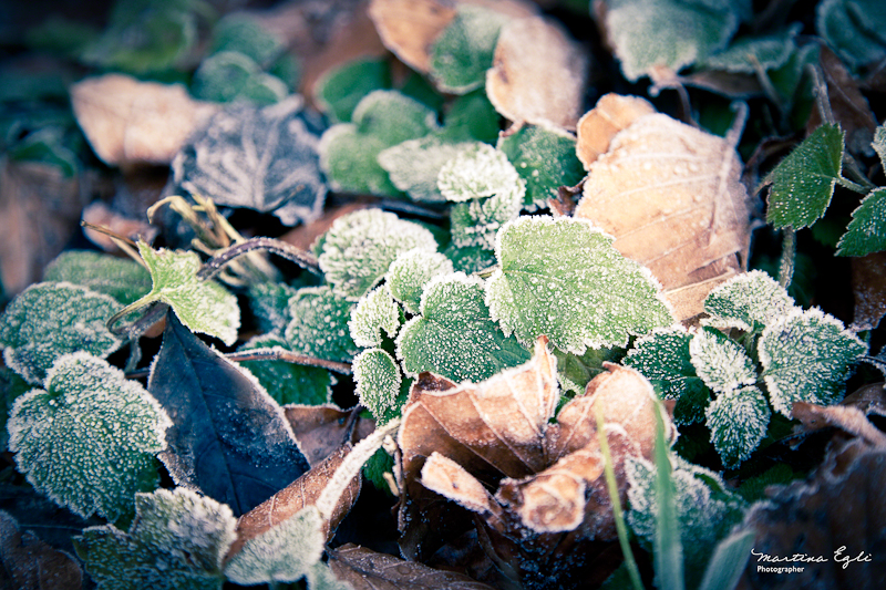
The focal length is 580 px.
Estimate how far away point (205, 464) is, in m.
0.15
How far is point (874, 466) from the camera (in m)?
0.11
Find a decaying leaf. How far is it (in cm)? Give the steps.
Location: (670, 203)
Opposite edges: (610, 103), (717, 282)
Apparent size = sqrt((717 - 610)^2 + (282 - 103)^2) = 209 px
True size ≈ 5.4 cm
Depth = focal length * true size / apparent size = 580 * 5.4 / 209 = 15.0 cm
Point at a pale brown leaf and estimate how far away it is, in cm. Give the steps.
Location: (136, 117)
Opposite edges: (74, 111), (207, 120)
Apparent size = sqrt((207 - 74)^2 + (120 - 111)^2) = 133 px
True size ≈ 4.8 cm
Depth = focal length * true size / apparent size = 580 * 4.8 / 133 = 20.9 cm
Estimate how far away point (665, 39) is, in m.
0.18
